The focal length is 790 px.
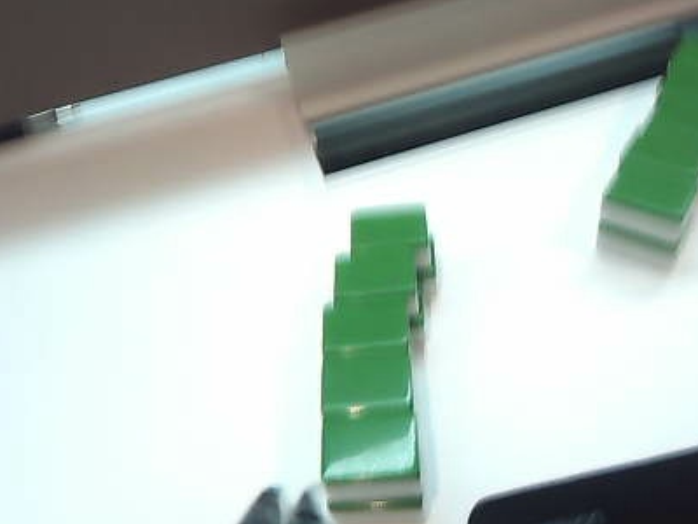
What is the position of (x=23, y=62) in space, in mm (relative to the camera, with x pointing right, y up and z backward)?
(-231, 142, -559)

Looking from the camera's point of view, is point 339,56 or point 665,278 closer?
point 665,278

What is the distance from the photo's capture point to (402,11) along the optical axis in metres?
0.576

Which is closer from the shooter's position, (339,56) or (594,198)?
(594,198)

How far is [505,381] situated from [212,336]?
17.1 cm

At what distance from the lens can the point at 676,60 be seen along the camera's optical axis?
0.505 metres

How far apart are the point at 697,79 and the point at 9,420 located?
0.455 metres

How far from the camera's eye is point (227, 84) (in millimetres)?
636

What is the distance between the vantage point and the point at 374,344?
1.293 feet

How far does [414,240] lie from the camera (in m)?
0.437

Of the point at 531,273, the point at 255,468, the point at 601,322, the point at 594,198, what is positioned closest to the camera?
the point at 255,468

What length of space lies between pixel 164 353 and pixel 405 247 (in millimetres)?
154

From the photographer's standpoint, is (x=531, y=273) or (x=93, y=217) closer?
(x=531, y=273)

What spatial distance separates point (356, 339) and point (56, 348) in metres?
0.197

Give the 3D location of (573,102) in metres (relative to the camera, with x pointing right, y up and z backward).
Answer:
(0.161, 0.115, -0.561)

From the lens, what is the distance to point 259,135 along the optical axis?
58.6cm

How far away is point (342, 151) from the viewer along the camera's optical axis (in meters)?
0.562

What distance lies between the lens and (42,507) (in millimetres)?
414

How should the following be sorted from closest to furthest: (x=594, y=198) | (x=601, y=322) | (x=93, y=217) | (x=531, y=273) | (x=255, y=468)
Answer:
(x=255, y=468)
(x=601, y=322)
(x=531, y=273)
(x=594, y=198)
(x=93, y=217)

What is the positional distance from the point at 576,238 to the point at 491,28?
0.209m

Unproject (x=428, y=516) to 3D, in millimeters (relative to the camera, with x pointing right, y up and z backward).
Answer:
(37, -119, -381)

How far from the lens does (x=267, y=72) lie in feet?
2.096

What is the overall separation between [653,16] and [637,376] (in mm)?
340
